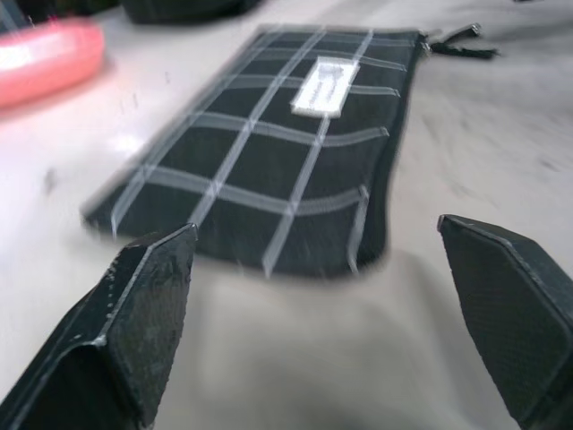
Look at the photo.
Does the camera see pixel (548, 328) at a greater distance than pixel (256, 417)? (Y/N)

N.

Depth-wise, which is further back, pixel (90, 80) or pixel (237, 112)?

pixel (90, 80)

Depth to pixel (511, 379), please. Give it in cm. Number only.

6.9

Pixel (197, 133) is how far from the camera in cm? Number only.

17.2

